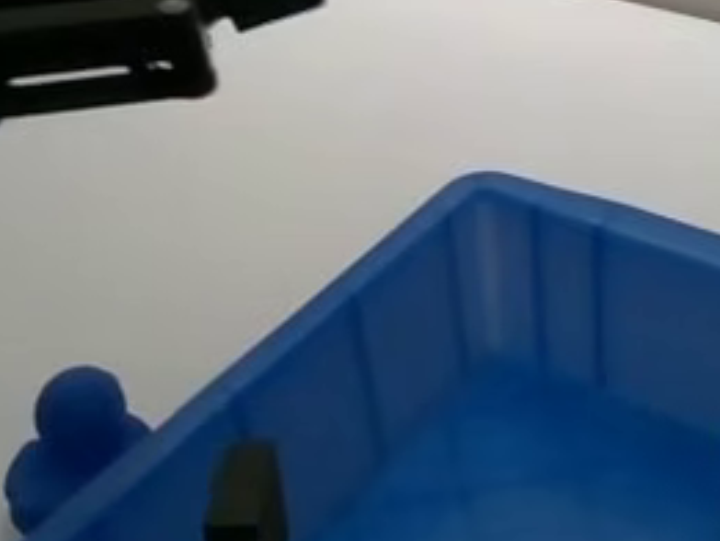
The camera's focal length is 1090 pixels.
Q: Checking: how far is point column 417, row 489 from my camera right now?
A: roughly 340 millimetres
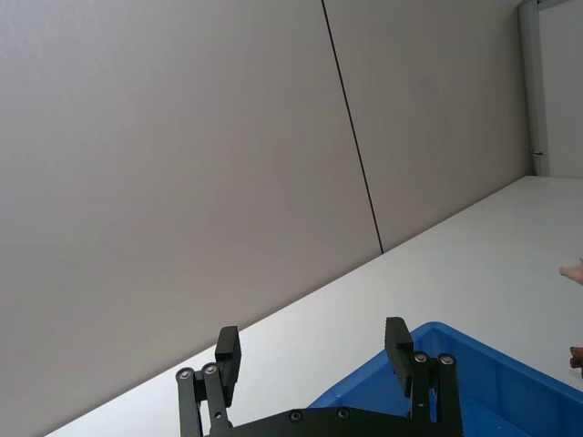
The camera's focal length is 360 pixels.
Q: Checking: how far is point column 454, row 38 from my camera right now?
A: roughly 641 millimetres
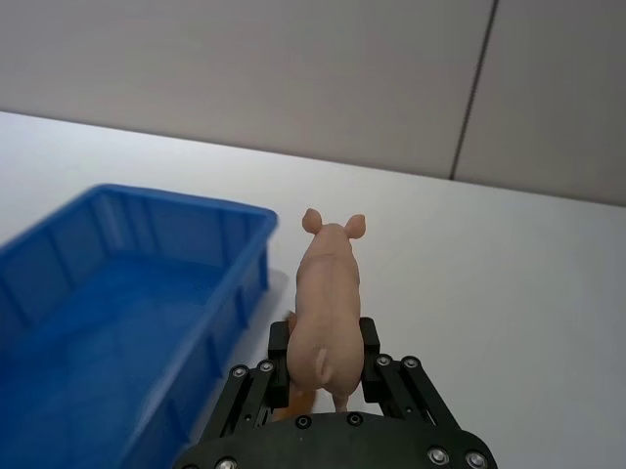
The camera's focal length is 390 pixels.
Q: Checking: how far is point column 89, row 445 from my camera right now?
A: roughly 235 millimetres
